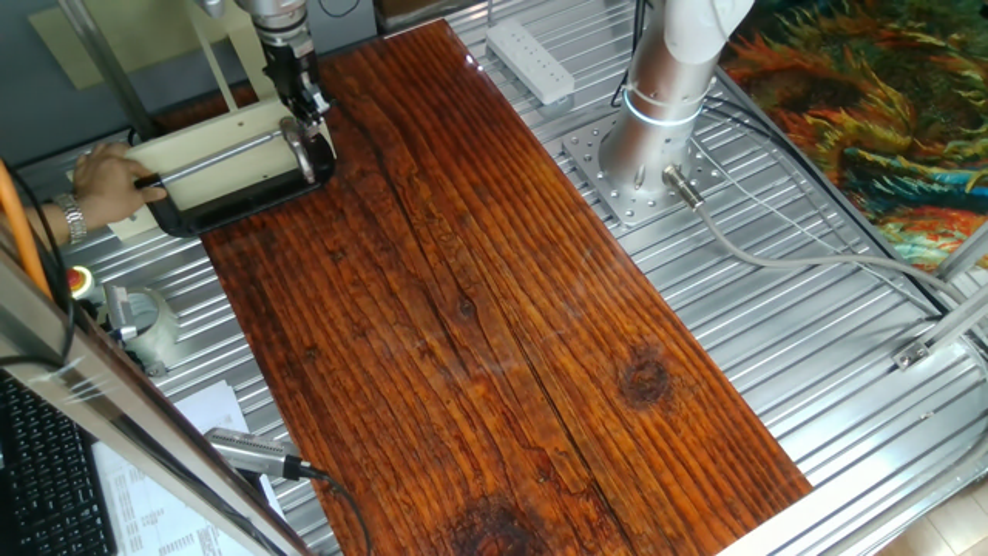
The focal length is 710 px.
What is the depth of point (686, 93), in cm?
105.0
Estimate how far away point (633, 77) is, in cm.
108.3
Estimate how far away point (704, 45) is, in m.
0.970
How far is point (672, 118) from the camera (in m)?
1.094
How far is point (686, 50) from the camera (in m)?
0.975
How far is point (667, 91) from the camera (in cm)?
104.8
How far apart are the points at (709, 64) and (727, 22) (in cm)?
8.0
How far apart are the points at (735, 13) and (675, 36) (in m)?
0.079
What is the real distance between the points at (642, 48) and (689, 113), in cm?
13.3
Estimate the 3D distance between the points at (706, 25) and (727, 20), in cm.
3.0
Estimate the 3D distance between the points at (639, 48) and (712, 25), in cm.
13.0
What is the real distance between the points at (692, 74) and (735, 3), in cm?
12.5
